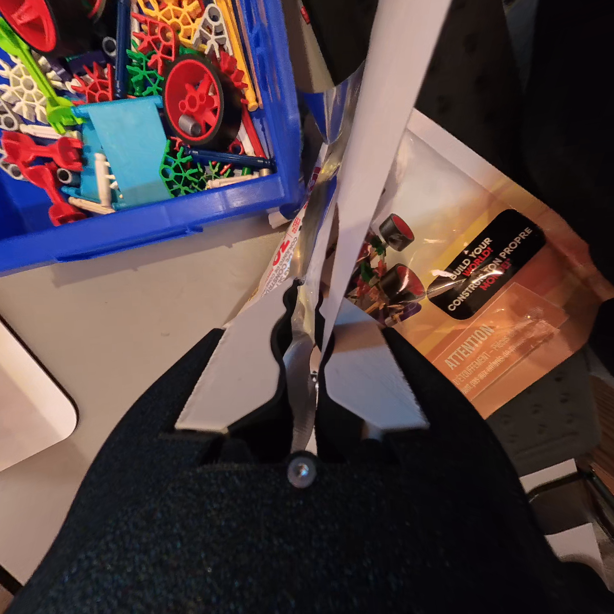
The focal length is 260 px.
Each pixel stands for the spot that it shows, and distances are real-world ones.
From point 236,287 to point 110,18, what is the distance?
171mm

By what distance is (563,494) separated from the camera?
252mm

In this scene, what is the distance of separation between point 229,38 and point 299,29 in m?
0.04

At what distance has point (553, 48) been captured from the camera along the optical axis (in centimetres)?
13.0

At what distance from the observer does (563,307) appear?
171mm

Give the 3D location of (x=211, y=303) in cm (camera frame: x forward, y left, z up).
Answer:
(20.6, 7.6, 0.3)

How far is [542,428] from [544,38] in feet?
0.87

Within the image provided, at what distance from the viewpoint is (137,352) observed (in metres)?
0.21

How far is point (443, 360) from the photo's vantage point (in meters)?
0.19

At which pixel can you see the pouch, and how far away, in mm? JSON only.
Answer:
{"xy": [473, 217], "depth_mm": 165}

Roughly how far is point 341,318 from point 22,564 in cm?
44.7

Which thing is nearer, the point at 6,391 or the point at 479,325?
the point at 479,325

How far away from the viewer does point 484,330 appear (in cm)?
18.4

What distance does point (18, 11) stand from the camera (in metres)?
0.14

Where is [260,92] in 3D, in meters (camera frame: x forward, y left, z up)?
(0.147, 0.026, 0.123)

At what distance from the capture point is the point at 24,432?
229 mm

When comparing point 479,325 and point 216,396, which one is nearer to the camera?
point 216,396

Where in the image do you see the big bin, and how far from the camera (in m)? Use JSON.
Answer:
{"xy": [139, 226], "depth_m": 0.143}

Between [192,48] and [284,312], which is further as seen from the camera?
[192,48]
